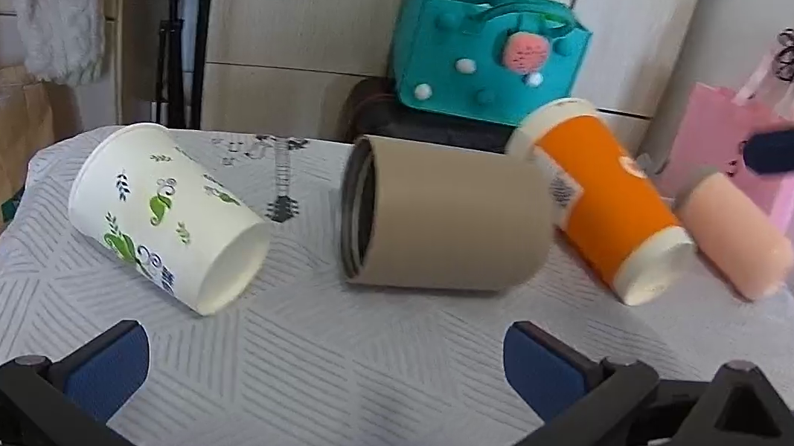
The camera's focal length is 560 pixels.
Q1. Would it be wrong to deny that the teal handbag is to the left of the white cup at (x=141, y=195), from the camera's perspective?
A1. No

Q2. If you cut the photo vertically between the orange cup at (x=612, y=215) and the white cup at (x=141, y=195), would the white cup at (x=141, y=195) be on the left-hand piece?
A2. Yes

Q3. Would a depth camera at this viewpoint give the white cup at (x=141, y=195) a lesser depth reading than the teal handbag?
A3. Yes

